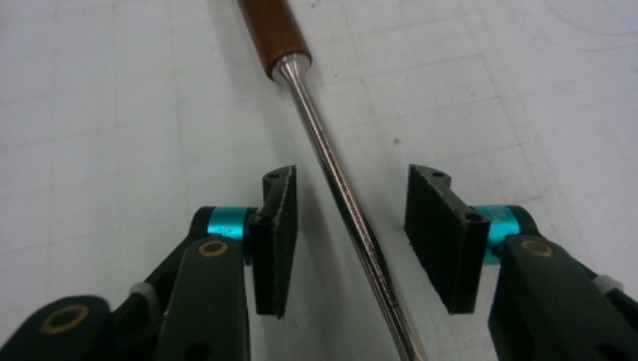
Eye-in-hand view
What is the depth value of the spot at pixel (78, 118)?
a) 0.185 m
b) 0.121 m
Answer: b
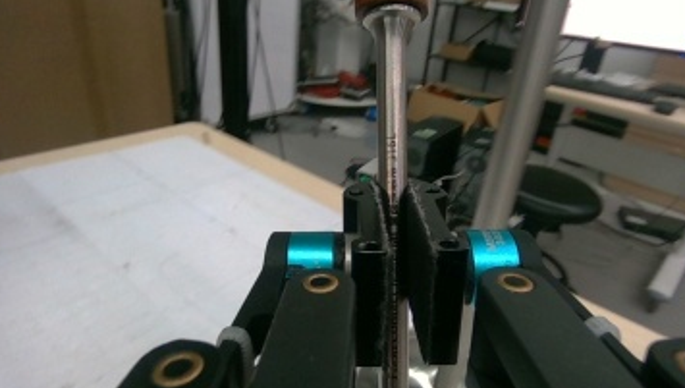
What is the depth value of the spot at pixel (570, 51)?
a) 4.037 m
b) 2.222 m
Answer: b
